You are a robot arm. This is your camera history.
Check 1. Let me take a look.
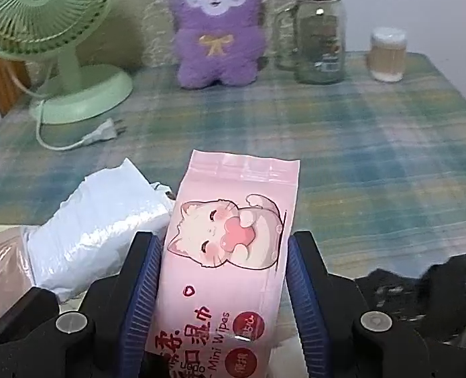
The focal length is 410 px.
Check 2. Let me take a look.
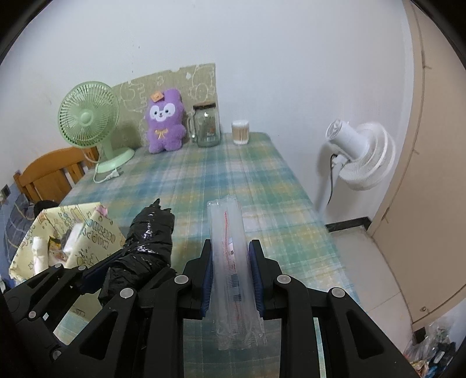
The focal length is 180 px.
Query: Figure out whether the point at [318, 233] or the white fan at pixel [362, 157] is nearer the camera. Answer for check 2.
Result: the point at [318, 233]
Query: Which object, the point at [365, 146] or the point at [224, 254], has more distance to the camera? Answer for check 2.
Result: the point at [365, 146]
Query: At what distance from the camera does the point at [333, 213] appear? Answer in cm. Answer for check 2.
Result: 101.1 centimeters
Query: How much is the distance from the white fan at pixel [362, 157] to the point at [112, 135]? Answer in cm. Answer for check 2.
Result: 97.4 centimeters
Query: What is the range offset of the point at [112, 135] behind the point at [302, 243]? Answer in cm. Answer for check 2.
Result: 33.9 centimeters
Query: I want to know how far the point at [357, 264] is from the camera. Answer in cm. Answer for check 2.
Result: 90.4 centimeters
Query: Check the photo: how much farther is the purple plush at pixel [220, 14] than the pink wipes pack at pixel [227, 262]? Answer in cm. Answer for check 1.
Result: 41.7 centimeters
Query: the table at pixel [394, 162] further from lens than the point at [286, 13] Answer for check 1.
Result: no
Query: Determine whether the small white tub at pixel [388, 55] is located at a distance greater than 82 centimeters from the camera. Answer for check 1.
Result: no
